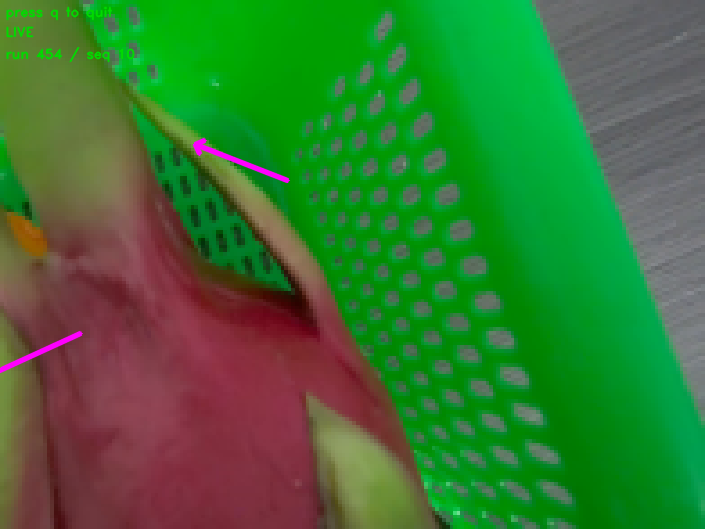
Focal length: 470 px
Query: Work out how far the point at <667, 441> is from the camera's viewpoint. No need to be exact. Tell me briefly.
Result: It's 9 centimeters away.
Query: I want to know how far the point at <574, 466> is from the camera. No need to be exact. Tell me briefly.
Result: Roughly 11 centimeters from the viewpoint.
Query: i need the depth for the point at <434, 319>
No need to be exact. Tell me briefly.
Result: The depth is 13 centimeters.
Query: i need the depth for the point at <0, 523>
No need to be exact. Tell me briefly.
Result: 6 centimeters or so.
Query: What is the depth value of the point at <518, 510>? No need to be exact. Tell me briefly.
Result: The point at <518, 510> sits about 13 centimeters away.
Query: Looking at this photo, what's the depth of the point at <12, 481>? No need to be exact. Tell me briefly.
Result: The point at <12, 481> sits about 6 centimeters away.
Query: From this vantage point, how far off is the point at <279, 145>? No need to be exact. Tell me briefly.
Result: I'd estimate 17 centimeters.
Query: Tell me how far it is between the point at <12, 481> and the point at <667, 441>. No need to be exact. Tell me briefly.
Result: Close to 10 centimeters.
